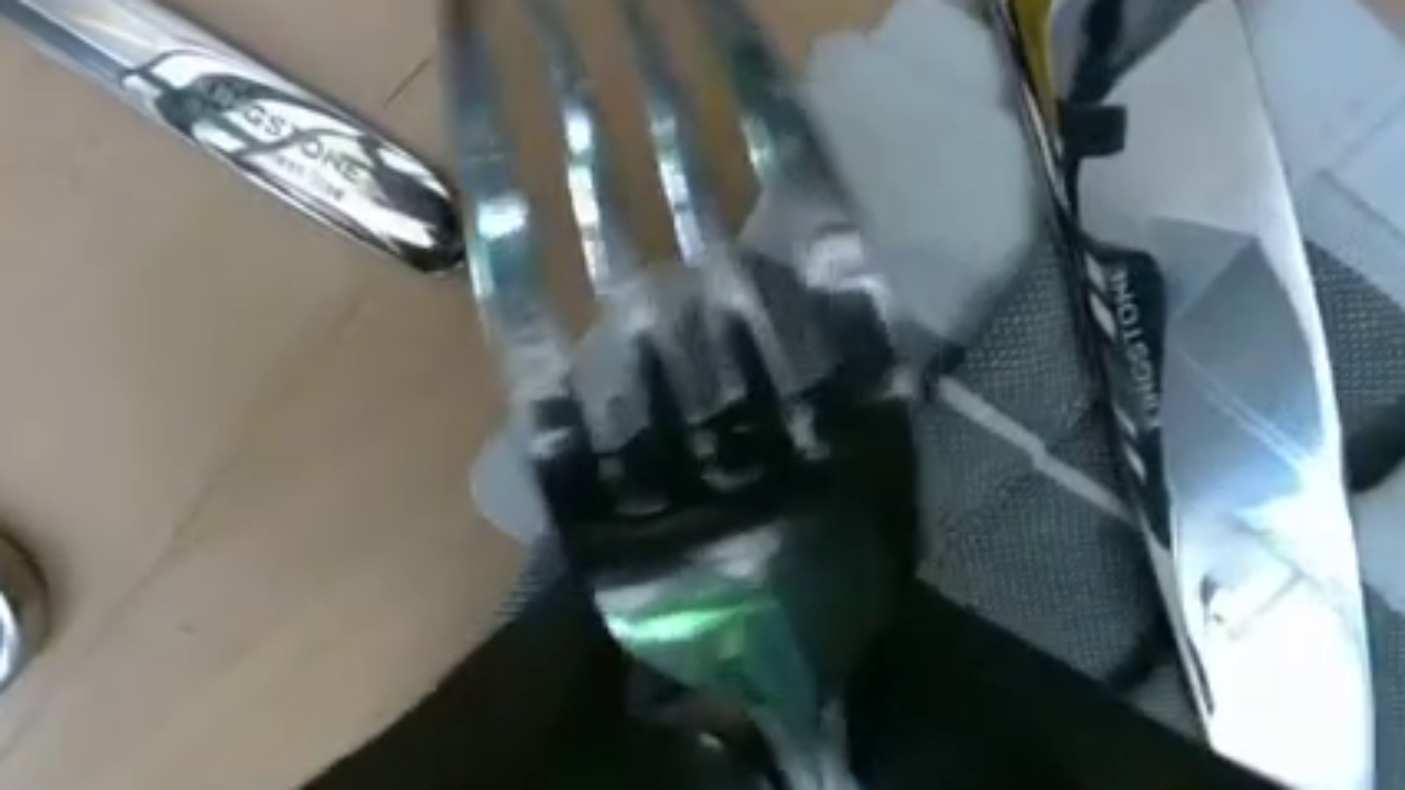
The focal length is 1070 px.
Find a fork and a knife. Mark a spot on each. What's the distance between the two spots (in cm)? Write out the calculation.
Fork: pixel (722, 477), depth ≈ 8.3 cm
Knife: pixel (1112, 11), depth ≈ 8.9 cm
Gap in the image plane ≈ 5.1 cm
Depth gap = 8.9 − 8.3 = 0.6 cm
Total distance = √(gap in the image plane² + depth gap²) = √(5.1² + 0.6²) = 5.1 cm
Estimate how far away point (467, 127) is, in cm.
9.1
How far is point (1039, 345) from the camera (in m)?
0.10
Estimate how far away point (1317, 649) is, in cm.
10.3
